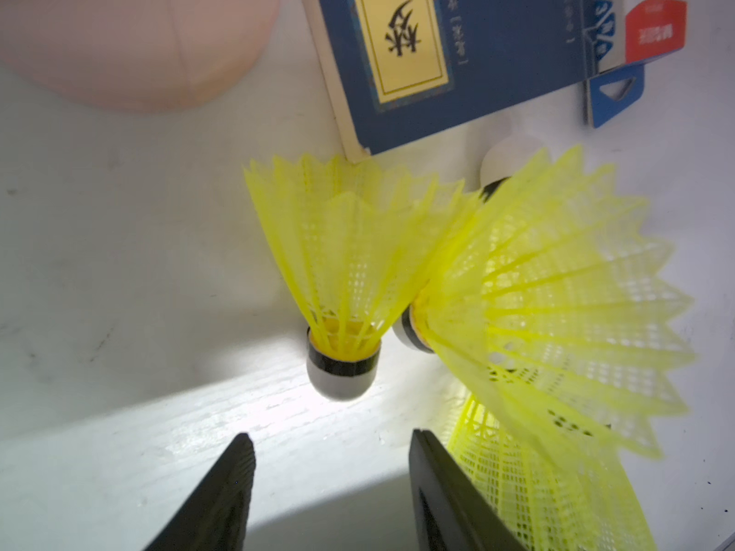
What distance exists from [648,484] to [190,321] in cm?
37.0

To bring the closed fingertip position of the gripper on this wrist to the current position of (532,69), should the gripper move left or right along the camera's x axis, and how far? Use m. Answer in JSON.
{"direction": "right", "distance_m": 0.074}

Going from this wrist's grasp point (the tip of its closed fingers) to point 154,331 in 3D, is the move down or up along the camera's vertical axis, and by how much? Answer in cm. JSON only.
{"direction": "up", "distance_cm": 3.2}

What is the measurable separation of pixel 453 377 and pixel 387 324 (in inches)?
3.13

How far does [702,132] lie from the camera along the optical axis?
8.15 inches

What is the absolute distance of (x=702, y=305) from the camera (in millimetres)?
254

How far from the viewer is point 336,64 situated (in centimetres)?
9.2

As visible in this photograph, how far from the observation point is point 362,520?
149 millimetres

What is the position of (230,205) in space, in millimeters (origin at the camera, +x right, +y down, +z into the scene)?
(-44, -21, 96)

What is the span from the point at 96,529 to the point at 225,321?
0.079 metres

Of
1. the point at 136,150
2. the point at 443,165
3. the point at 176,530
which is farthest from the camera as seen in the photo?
the point at 443,165

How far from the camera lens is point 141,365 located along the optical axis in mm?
93

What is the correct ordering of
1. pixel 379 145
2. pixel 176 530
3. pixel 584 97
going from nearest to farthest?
pixel 176 530
pixel 379 145
pixel 584 97

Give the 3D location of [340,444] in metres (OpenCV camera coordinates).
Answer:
(-0.013, 0.069, 0.135)

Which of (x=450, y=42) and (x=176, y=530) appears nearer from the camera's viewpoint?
(x=176, y=530)

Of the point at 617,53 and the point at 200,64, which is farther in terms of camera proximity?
the point at 617,53

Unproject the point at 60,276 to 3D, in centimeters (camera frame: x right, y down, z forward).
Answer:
(-8.7, 0.0, 7.9)

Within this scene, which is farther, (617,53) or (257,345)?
(617,53)

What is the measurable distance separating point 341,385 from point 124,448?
0.248ft

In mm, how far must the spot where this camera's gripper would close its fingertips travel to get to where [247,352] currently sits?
43

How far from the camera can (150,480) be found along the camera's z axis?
0.102m

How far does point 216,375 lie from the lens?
105 millimetres

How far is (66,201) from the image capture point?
7.6 centimetres

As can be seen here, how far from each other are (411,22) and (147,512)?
0.182 meters

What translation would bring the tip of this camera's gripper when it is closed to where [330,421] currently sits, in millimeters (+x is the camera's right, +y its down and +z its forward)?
(-6, 9, 35)

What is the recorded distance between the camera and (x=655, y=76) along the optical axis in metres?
0.177
